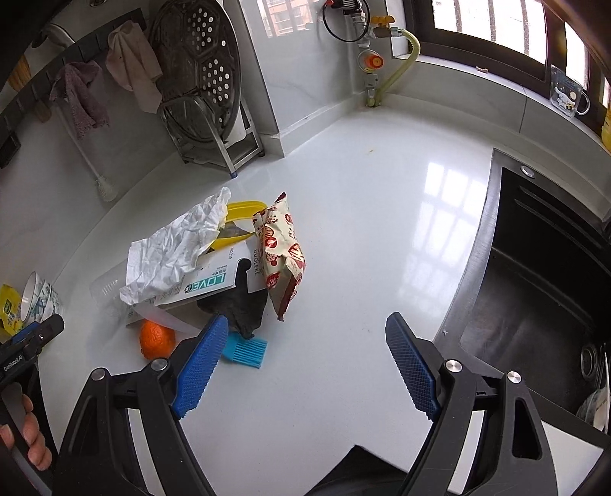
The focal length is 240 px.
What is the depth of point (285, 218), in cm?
20.0
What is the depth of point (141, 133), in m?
0.359
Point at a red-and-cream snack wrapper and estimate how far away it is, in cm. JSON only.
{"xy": [283, 255], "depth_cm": 16.7}
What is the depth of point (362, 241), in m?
0.249
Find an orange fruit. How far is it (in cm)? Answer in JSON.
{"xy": [157, 340], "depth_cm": 18.8}
